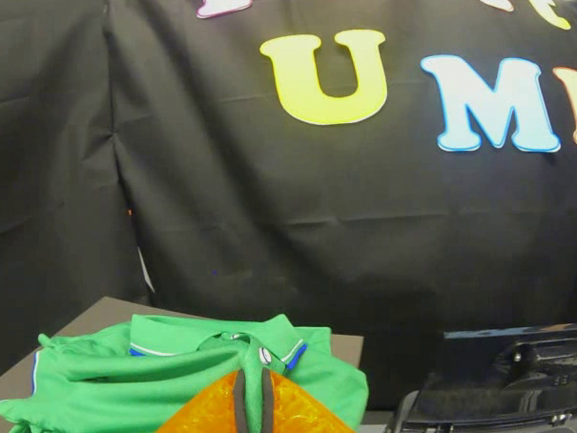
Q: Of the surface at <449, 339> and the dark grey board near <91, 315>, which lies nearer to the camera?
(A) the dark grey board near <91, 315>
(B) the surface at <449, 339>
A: (B) the surface at <449, 339>
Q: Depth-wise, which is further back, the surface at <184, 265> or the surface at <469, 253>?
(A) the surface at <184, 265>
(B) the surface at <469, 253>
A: (A) the surface at <184, 265>
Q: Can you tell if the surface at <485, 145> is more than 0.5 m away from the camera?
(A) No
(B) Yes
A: (B) Yes
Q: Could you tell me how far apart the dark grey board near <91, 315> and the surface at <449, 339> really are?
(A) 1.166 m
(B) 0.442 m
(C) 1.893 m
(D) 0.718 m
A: (B) 0.442 m
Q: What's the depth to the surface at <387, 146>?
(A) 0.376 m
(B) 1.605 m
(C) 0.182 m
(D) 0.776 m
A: (D) 0.776 m
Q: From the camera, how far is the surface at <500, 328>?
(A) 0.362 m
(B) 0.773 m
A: (B) 0.773 m
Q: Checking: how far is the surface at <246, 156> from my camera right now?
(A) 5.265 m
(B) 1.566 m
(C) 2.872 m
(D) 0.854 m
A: (D) 0.854 m
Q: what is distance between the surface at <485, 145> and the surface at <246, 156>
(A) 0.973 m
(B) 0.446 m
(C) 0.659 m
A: (C) 0.659 m
